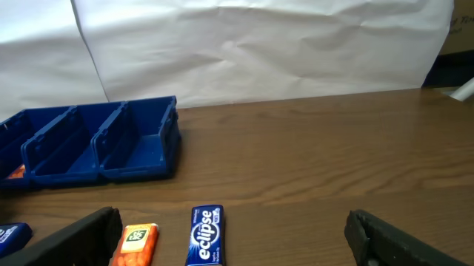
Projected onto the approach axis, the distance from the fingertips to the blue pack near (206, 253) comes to 82 millimetres.
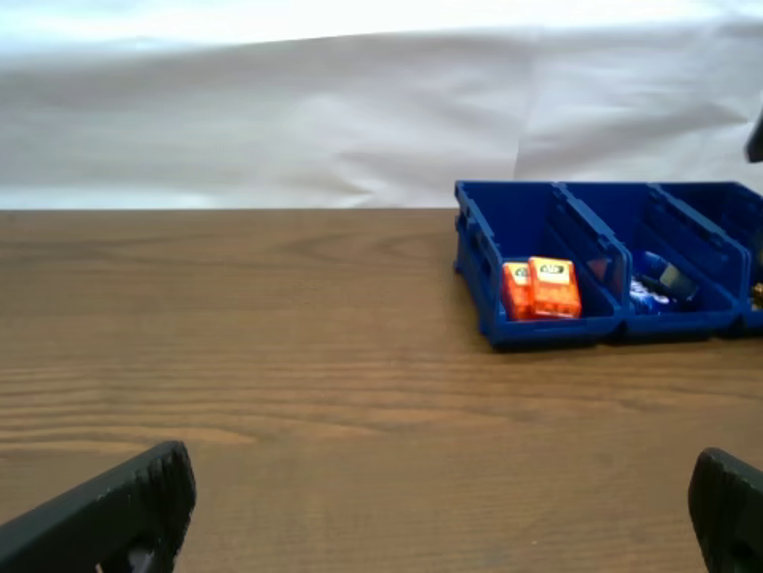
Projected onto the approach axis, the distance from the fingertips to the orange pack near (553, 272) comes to 303 millimetres.
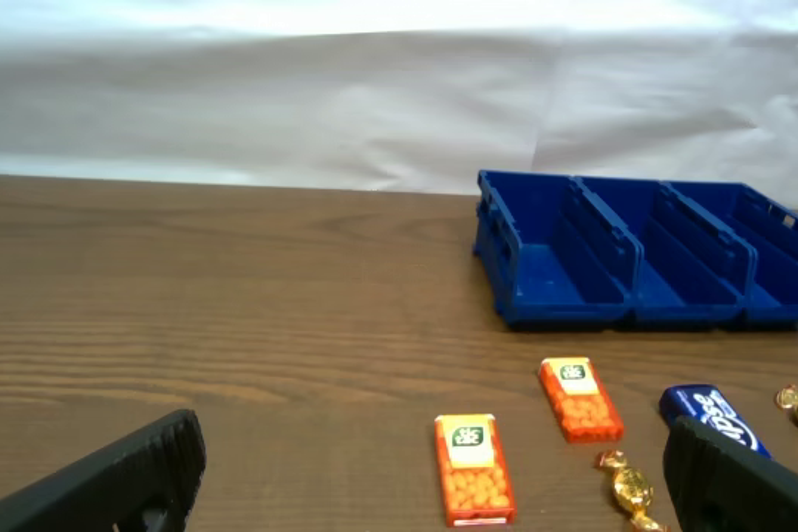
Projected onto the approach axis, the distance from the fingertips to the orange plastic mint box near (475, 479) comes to 115 millimetres.
